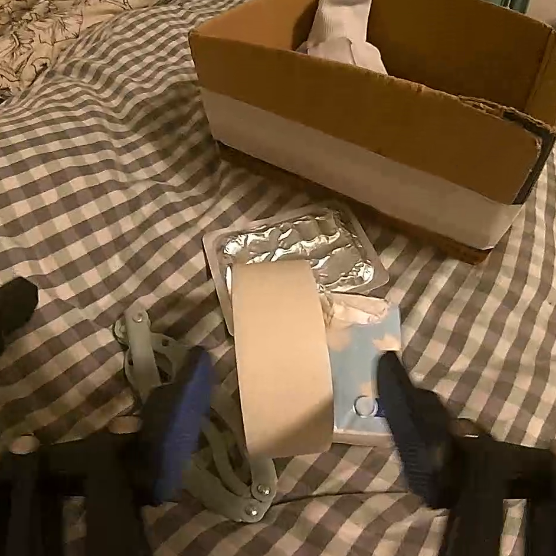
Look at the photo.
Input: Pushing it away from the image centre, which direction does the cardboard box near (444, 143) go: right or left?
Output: right
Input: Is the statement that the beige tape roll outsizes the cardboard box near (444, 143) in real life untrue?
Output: yes
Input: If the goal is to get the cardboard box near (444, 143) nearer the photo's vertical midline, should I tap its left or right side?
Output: right
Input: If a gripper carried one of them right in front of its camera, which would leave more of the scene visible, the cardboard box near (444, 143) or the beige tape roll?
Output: the beige tape roll
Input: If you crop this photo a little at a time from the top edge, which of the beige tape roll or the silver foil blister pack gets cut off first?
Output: the silver foil blister pack
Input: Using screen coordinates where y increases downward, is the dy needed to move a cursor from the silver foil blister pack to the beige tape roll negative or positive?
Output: positive
